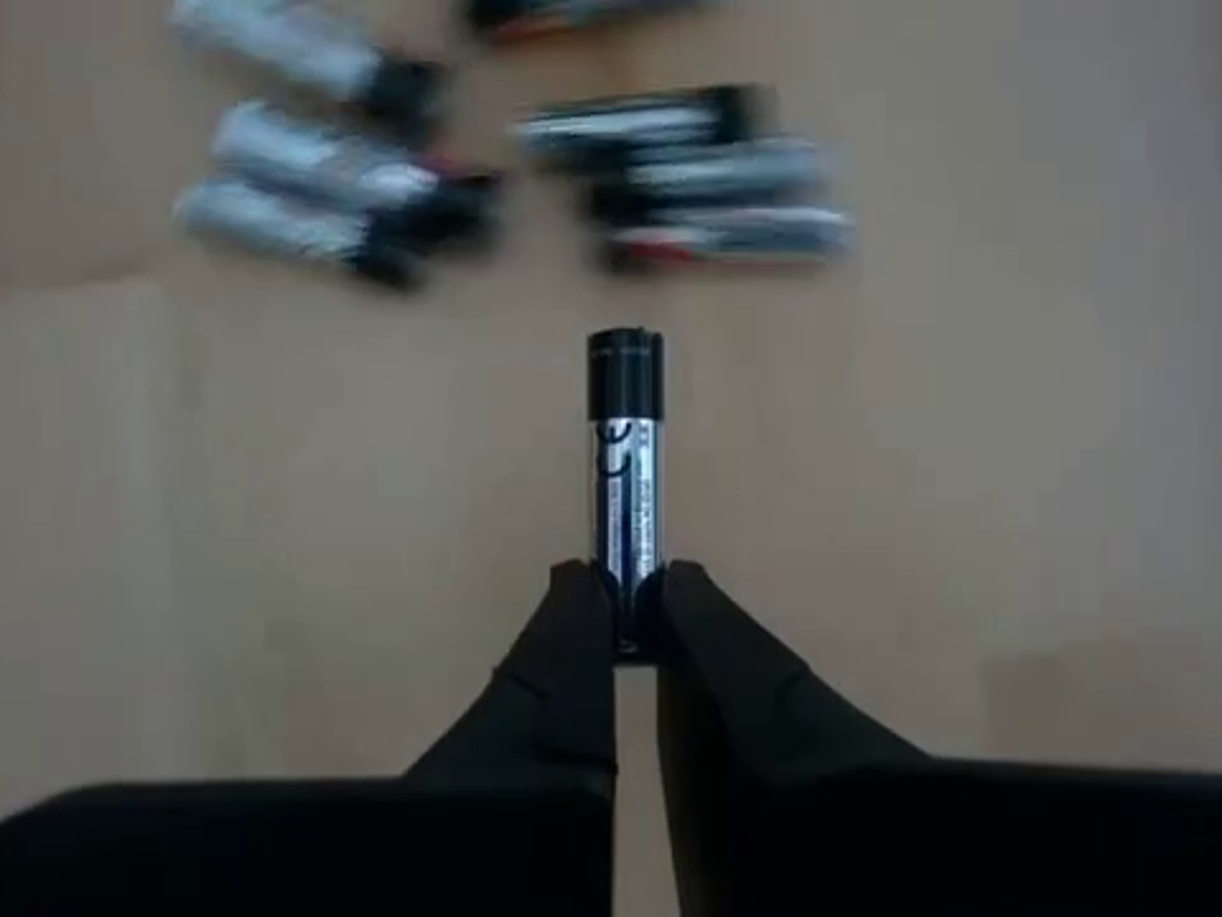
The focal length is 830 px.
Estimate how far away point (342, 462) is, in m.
0.147
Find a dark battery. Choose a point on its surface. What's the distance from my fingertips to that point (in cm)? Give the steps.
Where the fingertips would meet: pixel (616, 604), depth ≈ 10.9 cm
Dark battery: pixel (576, 136), depth ≈ 14.8 cm
Ahead = object depth − fingertip depth = 14.8 − 10.9 = 3.9 cm
Right of the fingertips ≈ -0.3 cm
Down from the fingertips ≈ -7.7 cm
Distance = √(ahead² + right² + down²) = √(3.9² + (-0.3)² + (-7.7)²) = 8.6 cm
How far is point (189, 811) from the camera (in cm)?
3.6
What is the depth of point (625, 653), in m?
0.091
